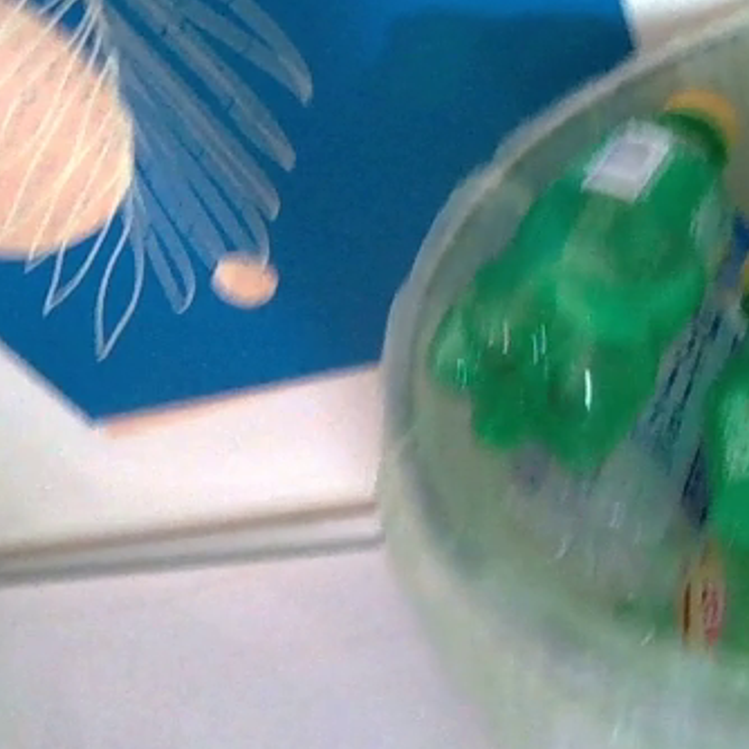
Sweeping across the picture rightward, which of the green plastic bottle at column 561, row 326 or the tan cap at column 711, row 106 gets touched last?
The tan cap.
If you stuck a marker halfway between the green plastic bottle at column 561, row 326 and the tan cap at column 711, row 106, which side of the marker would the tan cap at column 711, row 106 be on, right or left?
Right.
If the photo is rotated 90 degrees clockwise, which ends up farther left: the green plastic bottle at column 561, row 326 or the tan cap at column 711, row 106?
The green plastic bottle.
